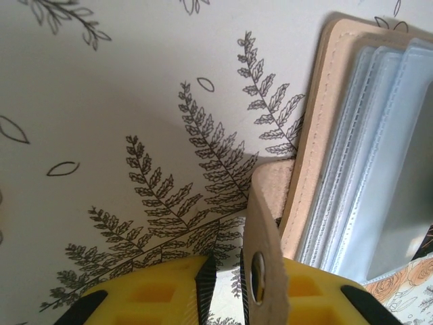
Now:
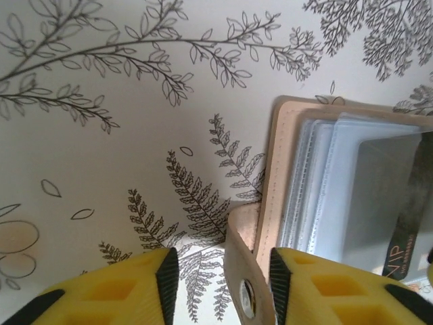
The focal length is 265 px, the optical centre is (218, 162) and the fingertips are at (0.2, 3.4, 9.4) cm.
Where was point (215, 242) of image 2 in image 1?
[237, 208]
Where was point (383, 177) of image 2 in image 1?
out of view
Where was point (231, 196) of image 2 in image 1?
[260, 149]
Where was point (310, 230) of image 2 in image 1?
[355, 194]
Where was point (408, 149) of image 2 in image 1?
out of view
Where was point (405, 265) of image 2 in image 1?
out of view
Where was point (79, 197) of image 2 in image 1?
[57, 145]
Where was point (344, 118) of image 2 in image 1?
[417, 45]
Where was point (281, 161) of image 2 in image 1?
[325, 105]
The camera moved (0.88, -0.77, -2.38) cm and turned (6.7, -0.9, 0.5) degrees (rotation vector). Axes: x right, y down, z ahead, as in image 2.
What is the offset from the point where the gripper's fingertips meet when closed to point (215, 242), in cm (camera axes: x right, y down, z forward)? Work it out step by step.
Match in image 1: (237, 208)
Lens distortion: small
With the camera's turn undone = (237, 208) rotated by (-6.7, 0.9, -0.5) degrees = (242, 241)
Parallax in x = 242 − 215 = 27 px
Pixels from centre = 242 − 218 = 24 px
Depth = (focal length × move right − pixels from centre × move ahead) / parallax = (265 × 0.88 − 24 × (-2.38)) / 27 = (233.2 − (-57.12)) / 27 = 290.32 / 27 = 10.8 cm
Right of the camera = (x − centre x) × depth / focal length = (215 − 218) × 10.8 / 265 = -0.1 cm
Down from the camera = (y − centre y) × depth / focal length = (242 − 162) × 10.8 / 265 = 3.3 cm
From the fingertips = (right, down, depth) − fingertips = (-0.1, 3.3, 10.8) − (0.2, 3.4, 9.4) = (-0.3, -0.1, 1.4) cm
Would the fingertips close on that exact spot? maybe
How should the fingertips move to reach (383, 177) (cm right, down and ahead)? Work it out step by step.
Match in image 1: out of view, so can't triangulate
Estimated depth ≈ 12.6 cm
Right of the camera ≈ 8.0 cm
Down from the camera ≈ 0.7 cm
From the fingertips = (right, down, depth) − fingertips = (8.0, 0.7, 12.6) − (0.2, 3.4, 9.4) = (7.8, -2.7, 3.2) cm
Would the fingertips close on that exact spot? no
